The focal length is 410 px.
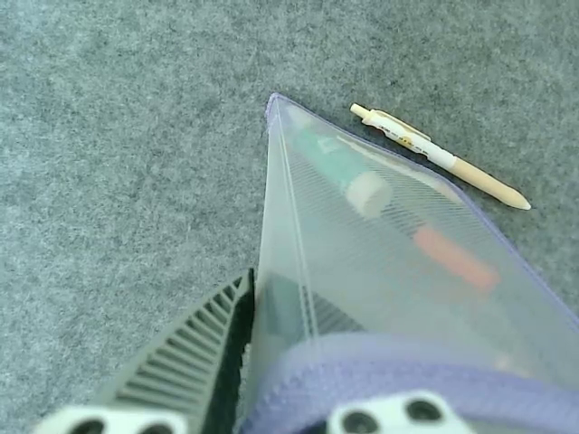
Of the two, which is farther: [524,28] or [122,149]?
[524,28]

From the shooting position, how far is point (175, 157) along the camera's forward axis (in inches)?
9.55

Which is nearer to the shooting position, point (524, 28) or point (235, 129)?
point (235, 129)

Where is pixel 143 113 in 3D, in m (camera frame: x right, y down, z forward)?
(-0.083, -0.060, 0.237)

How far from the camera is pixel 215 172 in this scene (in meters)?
0.247

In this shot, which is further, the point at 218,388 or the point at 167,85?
the point at 167,85

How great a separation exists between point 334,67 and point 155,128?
114 mm

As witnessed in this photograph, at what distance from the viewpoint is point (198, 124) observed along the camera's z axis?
242mm

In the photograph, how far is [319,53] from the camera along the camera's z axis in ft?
0.816

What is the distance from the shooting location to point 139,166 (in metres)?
0.240

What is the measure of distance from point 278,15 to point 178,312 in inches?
7.45

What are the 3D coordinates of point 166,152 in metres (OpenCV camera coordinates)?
(-0.071, -0.038, 0.242)

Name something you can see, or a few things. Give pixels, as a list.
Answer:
- pouch [380, 253]

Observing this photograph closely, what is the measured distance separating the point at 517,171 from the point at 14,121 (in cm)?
31.2

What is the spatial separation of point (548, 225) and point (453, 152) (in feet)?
0.292

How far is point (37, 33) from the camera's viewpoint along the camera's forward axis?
0.224 metres

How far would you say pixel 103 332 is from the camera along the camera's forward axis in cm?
25.0

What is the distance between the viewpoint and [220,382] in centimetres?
8.8
